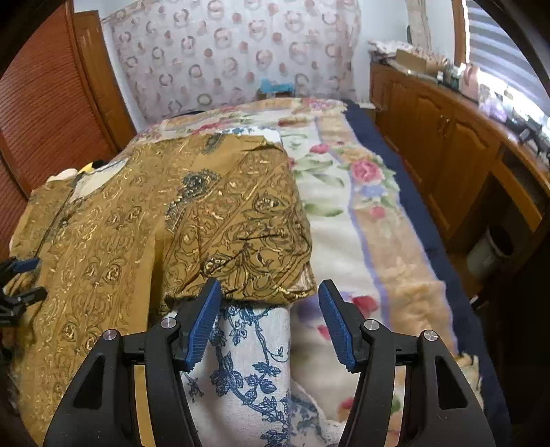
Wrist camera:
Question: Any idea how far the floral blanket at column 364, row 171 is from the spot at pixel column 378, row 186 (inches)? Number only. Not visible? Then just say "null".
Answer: 3.0

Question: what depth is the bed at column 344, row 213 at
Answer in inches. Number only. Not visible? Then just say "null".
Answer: 20.4

